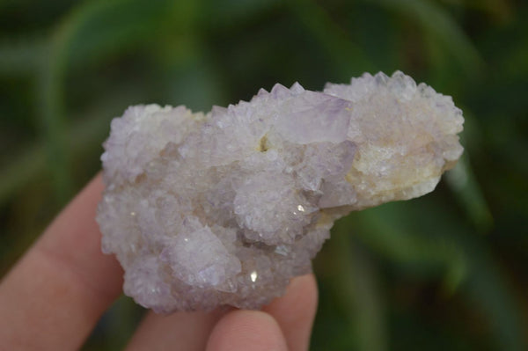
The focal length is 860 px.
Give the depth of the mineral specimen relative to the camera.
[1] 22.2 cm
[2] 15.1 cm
[2]
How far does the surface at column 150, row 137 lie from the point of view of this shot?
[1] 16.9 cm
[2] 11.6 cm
[1]
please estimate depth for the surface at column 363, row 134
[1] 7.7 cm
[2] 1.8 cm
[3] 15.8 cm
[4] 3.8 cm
[3]
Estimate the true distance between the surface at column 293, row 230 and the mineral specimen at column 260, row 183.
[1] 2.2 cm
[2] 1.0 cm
[2]
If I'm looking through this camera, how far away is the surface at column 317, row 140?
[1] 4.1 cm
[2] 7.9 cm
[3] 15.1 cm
[3]
